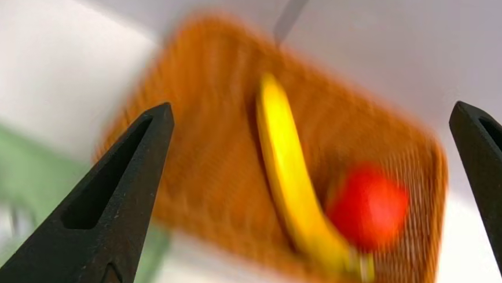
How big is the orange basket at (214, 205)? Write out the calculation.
True size ≈ 28.3 cm
Endpoints: (135, 91), (438, 246)
Size in pixels = sqrt((438 - 135)^2 + (246 - 91)^2) = 340 px
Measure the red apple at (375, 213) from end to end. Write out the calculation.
True size ≈ 6.5 cm
Endpoints: (340, 185), (399, 233)
Size in pixels = sqrt((399 - 340)^2 + (233 - 185)^2) = 76 px
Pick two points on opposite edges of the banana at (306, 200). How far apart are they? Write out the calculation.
True size ≈ 17.1 cm
Endpoints: (256, 104), (344, 273)
Size in pixels = sqrt((344 - 256)^2 + (273 - 104)^2) = 191 px
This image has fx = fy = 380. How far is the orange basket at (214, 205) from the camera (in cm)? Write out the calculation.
Depth = focal length * true size / size in pixels = 380 * 28.3 / 340 = 31.6 cm
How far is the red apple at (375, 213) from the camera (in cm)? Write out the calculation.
Depth = focal length * true size / size in pixels = 380 * 6.5 / 76 = 32.5 cm
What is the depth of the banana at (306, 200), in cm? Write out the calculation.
Depth = focal length * true size / size in pixels = 380 * 17.1 / 191 = 34.0 cm
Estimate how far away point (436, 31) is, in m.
0.300
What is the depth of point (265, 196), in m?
0.371
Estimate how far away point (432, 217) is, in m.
0.340
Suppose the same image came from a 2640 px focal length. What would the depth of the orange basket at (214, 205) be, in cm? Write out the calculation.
Depth = focal length * true size / size in pixels = 2640 * 28.3 / 340 = 219.7 cm
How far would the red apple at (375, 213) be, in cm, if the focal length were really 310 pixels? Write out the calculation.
Depth = focal length * true size / size in pixels = 310 * 6.5 / 76 = 26.5 cm
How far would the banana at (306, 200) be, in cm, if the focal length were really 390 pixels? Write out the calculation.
Depth = focal length * true size / size in pixels = 390 * 17.1 / 191 = 34.9 cm
